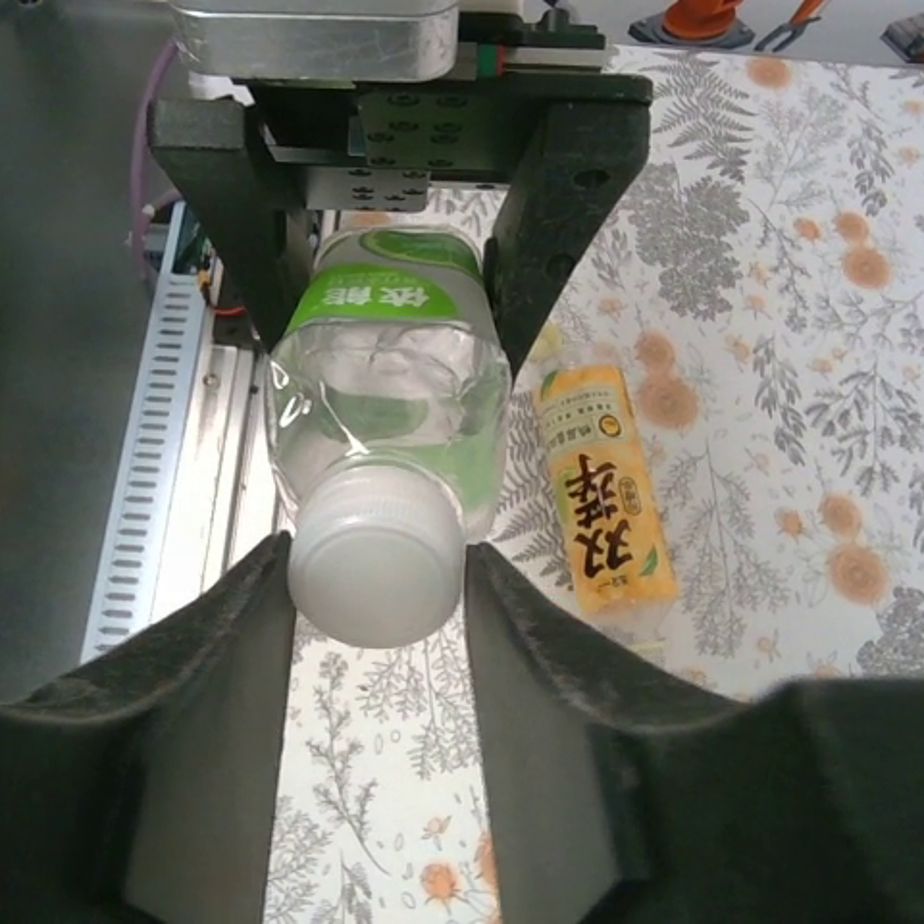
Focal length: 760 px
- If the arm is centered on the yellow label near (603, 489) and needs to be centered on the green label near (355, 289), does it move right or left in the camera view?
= left
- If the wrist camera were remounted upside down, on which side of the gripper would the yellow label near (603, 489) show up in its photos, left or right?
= left
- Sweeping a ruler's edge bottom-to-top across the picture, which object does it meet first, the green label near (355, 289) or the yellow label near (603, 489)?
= the yellow label
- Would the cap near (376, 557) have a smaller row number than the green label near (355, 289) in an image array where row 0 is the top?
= no
